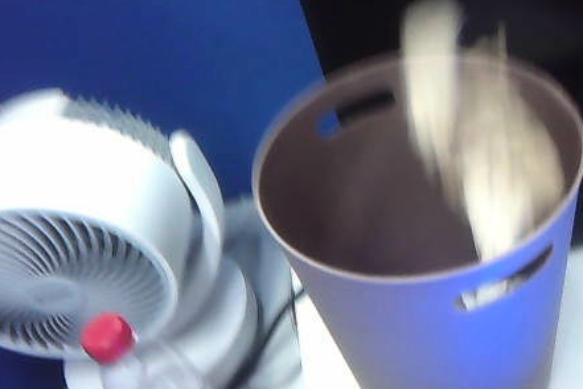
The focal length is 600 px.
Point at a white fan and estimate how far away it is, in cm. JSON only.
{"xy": [82, 215], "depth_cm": 45.6}
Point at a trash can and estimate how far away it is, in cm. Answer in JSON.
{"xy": [452, 376], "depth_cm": 37.6}
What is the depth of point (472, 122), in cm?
44.9
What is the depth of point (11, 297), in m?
0.497
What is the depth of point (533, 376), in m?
0.431
